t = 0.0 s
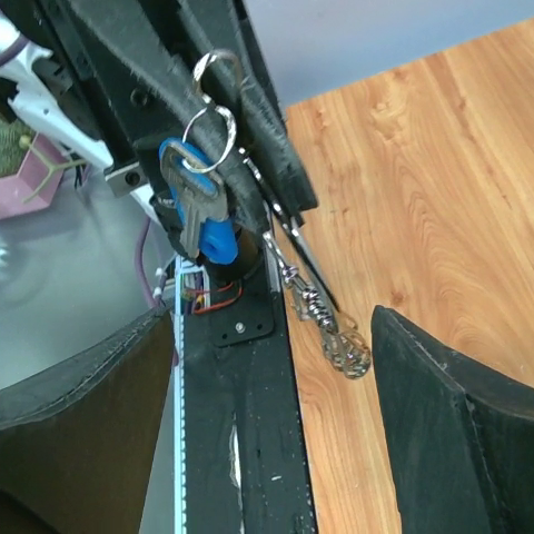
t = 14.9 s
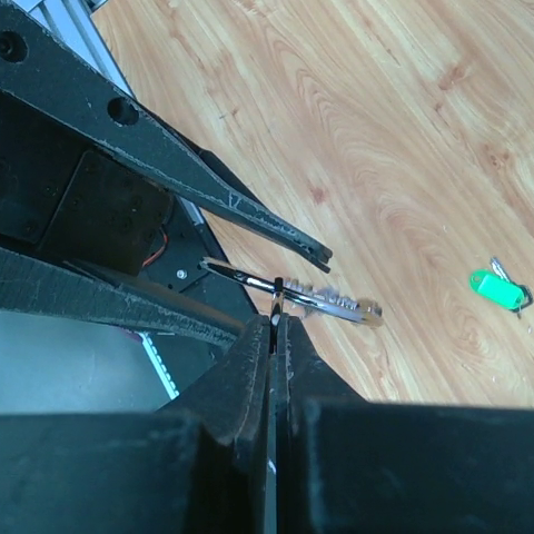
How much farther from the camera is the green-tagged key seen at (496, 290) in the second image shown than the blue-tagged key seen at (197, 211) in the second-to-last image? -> 280 mm.
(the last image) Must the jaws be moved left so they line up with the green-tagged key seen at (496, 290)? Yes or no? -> No.
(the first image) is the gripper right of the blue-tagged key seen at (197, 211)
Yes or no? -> Yes.
